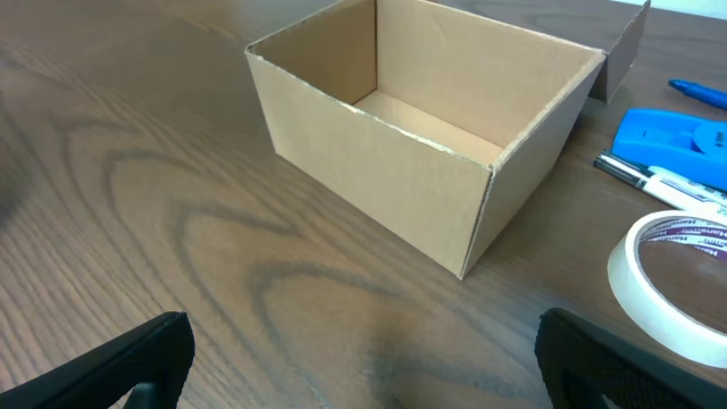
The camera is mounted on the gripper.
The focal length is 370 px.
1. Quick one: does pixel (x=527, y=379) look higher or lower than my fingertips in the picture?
lower
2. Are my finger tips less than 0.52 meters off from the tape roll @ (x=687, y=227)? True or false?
true
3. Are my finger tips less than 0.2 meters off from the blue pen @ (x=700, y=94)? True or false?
false
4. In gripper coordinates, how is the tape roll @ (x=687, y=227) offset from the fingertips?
right 0.211 meters / down 0.042 meters / forward 0.138 meters
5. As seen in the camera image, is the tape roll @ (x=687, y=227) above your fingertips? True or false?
true
